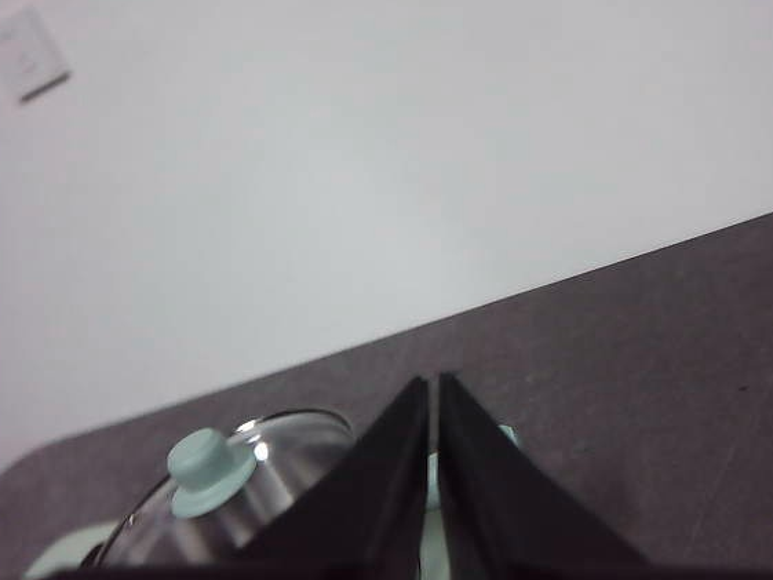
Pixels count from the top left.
alignment offset from the tool axis to the lid @ (233, 484) (mm; use signs: + is right and up): (-106, -167)
forward reach from fingertips to the lid @ (233, 484) (mm): 162
